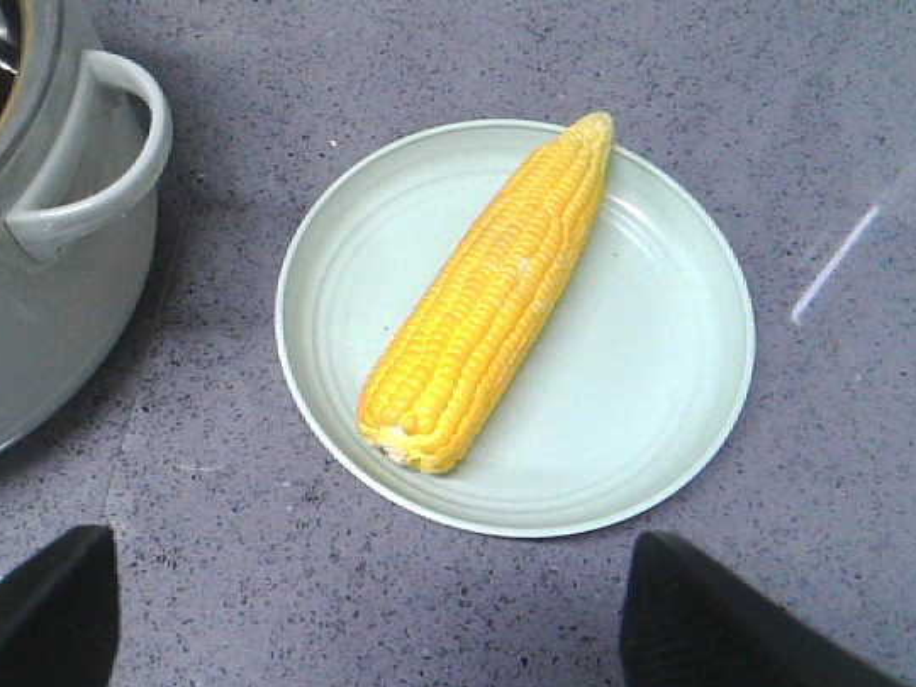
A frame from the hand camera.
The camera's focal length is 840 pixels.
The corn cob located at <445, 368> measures 45 mm across.
